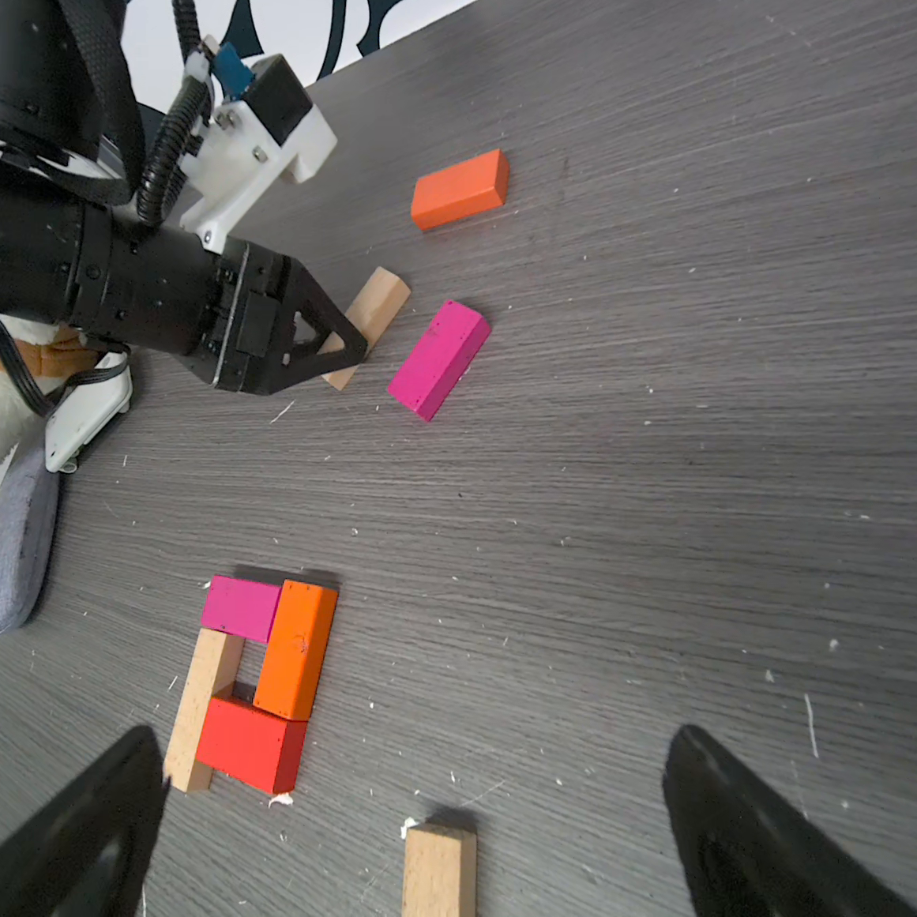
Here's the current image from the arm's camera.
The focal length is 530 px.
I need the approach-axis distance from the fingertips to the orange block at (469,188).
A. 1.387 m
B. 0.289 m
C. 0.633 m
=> B.
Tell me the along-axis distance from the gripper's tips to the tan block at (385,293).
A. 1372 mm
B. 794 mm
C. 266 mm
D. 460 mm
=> C.
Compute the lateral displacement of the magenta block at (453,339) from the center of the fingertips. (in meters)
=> 0.014 m right.
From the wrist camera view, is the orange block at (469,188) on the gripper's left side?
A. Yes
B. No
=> B.
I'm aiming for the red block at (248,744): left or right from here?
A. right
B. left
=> B.
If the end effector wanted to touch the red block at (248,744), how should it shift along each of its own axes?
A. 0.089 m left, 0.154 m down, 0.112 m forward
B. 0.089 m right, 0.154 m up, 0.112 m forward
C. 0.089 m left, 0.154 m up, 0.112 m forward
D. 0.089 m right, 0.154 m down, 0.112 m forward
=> A.
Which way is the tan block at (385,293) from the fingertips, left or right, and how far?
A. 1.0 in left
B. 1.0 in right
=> A.
